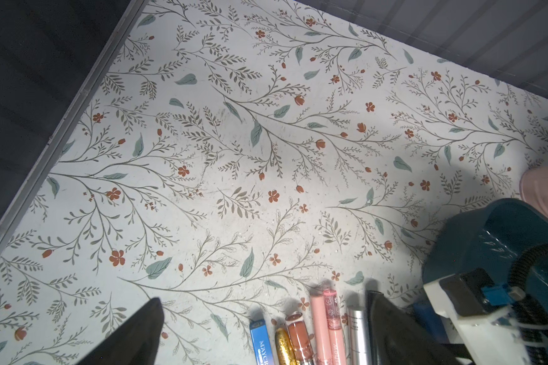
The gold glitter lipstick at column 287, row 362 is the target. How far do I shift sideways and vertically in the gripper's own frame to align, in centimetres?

The gripper should go 2.5 centimetres right and 18.5 centimetres down.

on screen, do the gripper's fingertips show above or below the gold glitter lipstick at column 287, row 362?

In the picture, the gripper's fingertips are above the gold glitter lipstick at column 287, row 362.

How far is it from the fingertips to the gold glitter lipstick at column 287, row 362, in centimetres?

19.9 centimetres from the fingertips.

